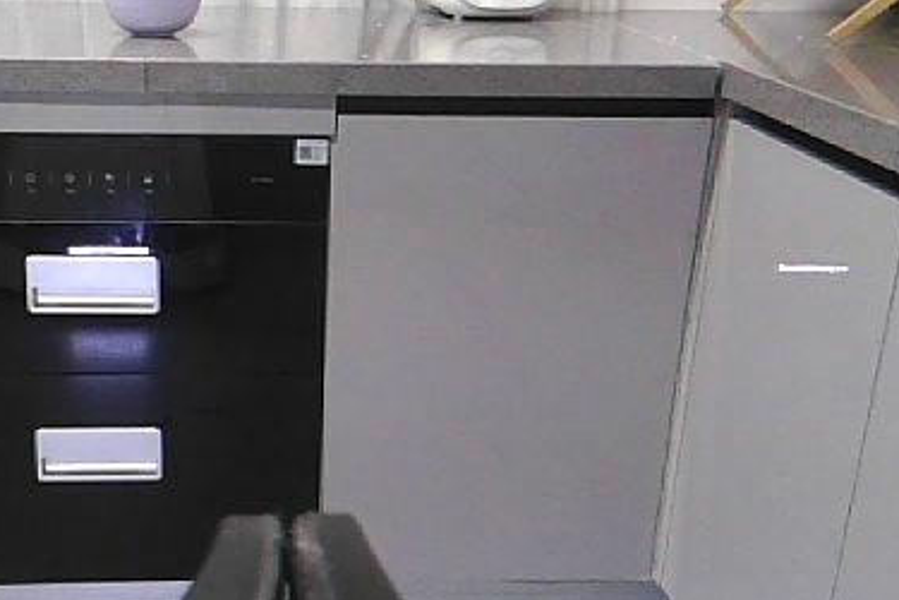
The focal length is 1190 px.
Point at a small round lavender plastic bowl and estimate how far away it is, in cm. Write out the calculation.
Pixel: (152, 8)
Edges: (109, 9), (197, 9)
Apparent size = 197 − 109 = 88 px
True size ≈ 11.2 cm
Distance = focal length × true size ÷ apparent size = 1190 × 11.2 ÷ 88 = 151.5 cm
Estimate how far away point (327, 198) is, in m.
1.37
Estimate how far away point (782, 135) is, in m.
1.24
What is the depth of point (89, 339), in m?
1.51
